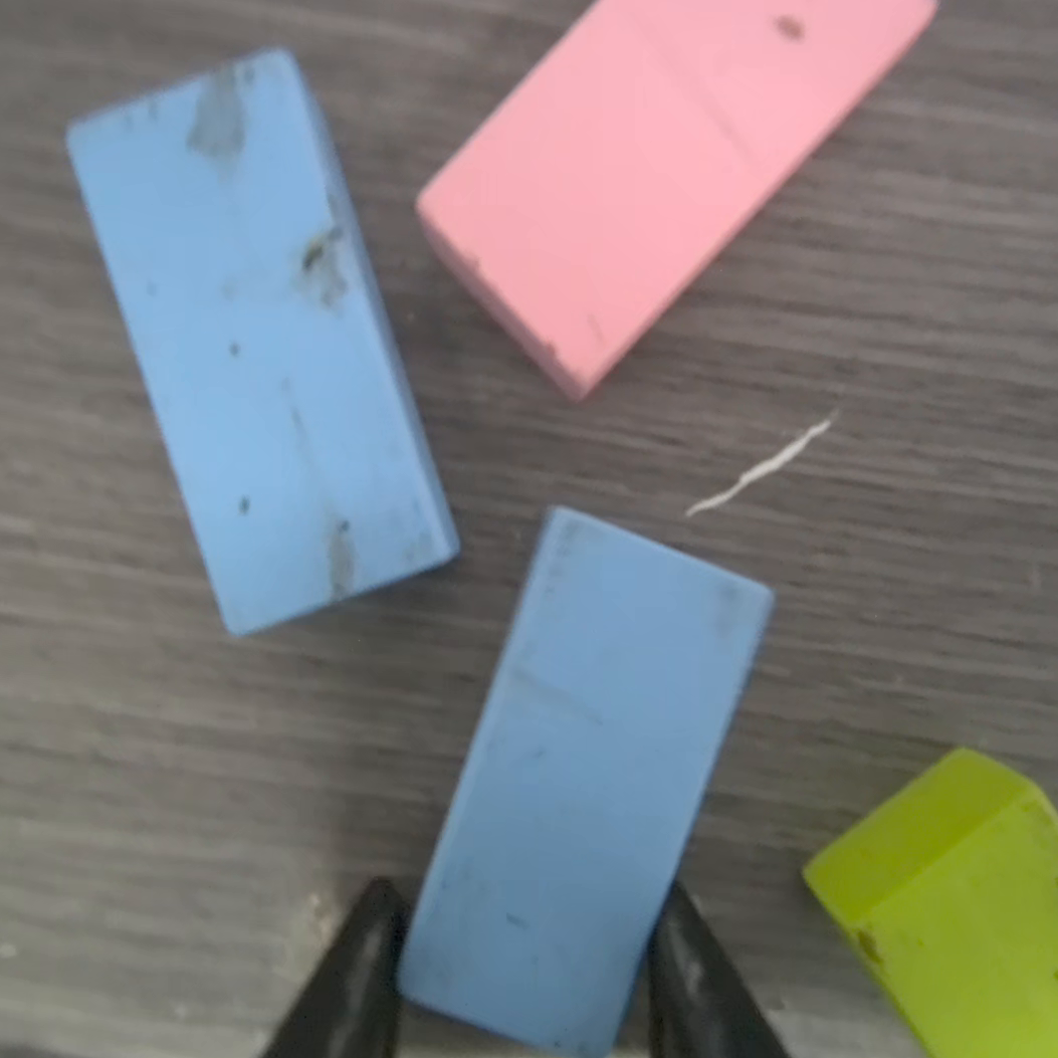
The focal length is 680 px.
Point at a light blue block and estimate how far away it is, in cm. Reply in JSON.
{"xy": [587, 783], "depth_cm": 8.1}
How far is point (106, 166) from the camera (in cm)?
7.7
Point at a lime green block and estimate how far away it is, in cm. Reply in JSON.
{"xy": [1016, 938], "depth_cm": 8.1}
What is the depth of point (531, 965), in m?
0.082
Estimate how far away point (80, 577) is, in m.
0.098
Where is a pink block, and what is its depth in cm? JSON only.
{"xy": [672, 145], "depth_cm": 7.7}
